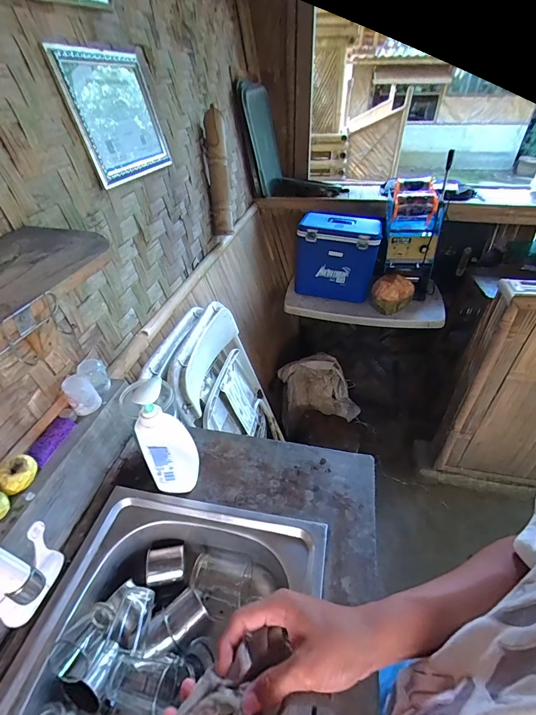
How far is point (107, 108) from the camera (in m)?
0.874
